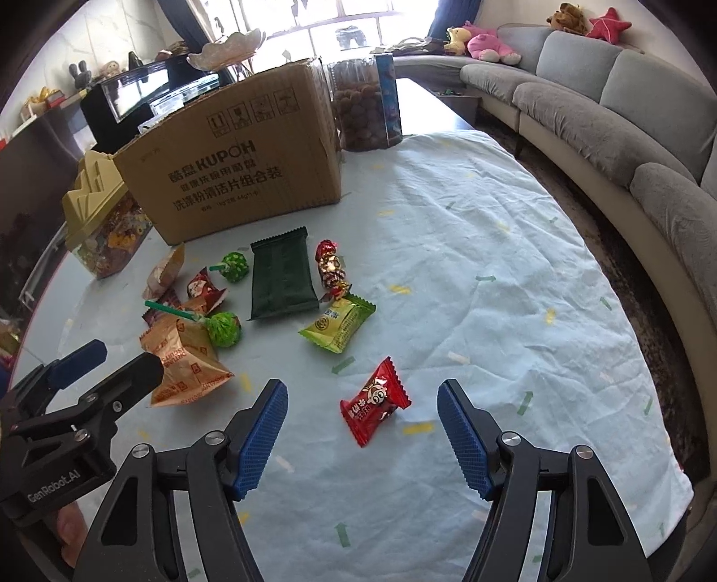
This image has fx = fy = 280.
(1) Can you measure the spot at pixel (395, 86) to the spot at pixel (124, 298)? In inches, please. Reply in plain English.
Solution: Straight-line distance, the spot at pixel (395, 86) to the spot at pixel (124, 298): 17.6 inches.
(2) i need the depth for the spot at pixel (551, 333)
In inches, please. Use a full sentence.
Solution: The range from the camera to the spot at pixel (551, 333) is 5.9 inches.
(3) How far is the spot at pixel (124, 298) from me, looking through this camera? In inches, please. Use a full sentence.
Solution: From the lens, the spot at pixel (124, 298) is about 9.9 inches away.
(4) Give me the range from the camera to the spot at pixel (395, 86). In inches, please. Use a full sentence.
Solution: The spot at pixel (395, 86) lies at roughly 10.9 inches from the camera.
(5) Please tell me the depth of the spot at pixel (420, 291) as seen from the camera. In inches, please. Use a full sentence.
Solution: Relative to the camera, the spot at pixel (420, 291) sits at a depth of 7.4 inches.
